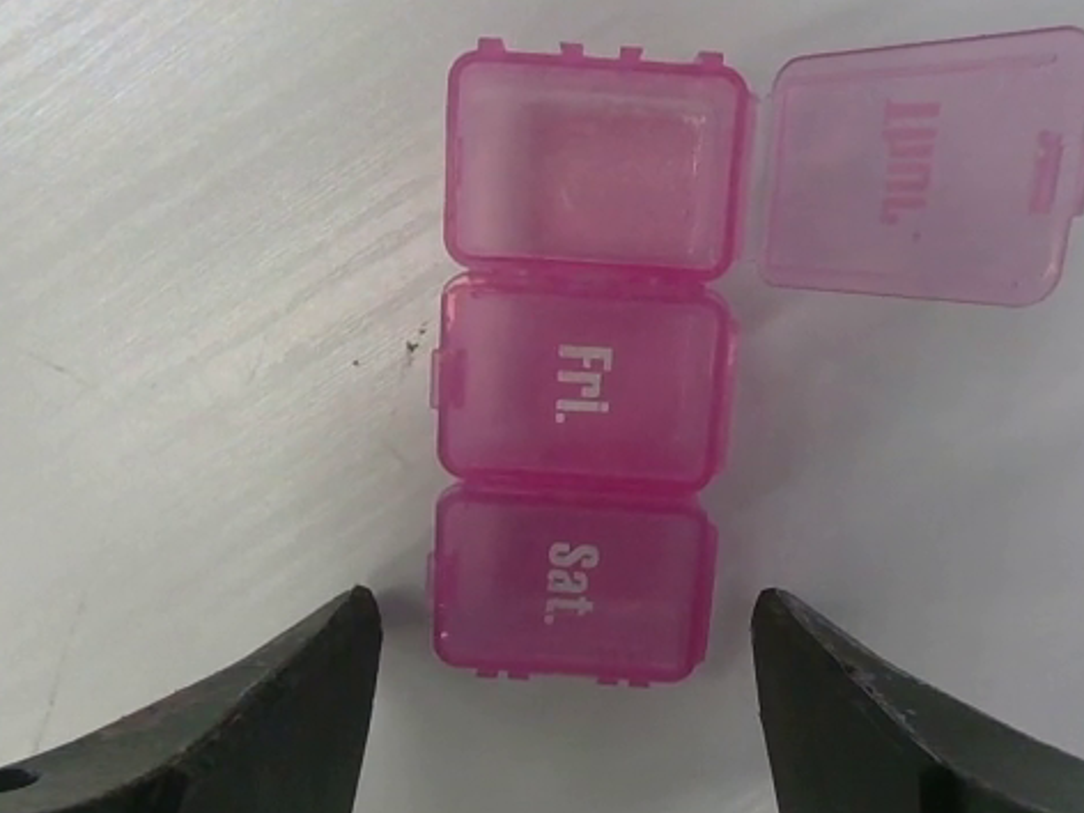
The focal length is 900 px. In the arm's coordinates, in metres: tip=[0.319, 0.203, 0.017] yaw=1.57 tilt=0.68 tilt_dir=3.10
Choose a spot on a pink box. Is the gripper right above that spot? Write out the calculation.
Pink box: pixel (552, 586)
Going straight down, the gripper lands at: (567, 614)
Offset right in the image ≈ -0.002 m
Offset up in the image ≈ 0.012 m
Image right, in the arm's axes = (cos(yaw), sin(yaw)) = (cos(1.57), sin(1.57)) = (0.001, 1.000)
Image up, in the arm's axes = (-sin(yaw), cos(yaw)) = (-1.000, 0.001)
Move = offset right * image right + offset up * image up = -0.002 * (0.001, 1.000) + 0.012 * (-1.000, 0.001) = (-0.012, -0.002) m
Goal = tip + move = (0.319, 0.203) + (-0.012, -0.002) = (0.307, 0.201) m
Length of the move = sqrt((-0.012)^2 + (-0.002)^2) = 0.012 m
Lined up (within 0.02 m)? 0.012 < 0.02, so yes
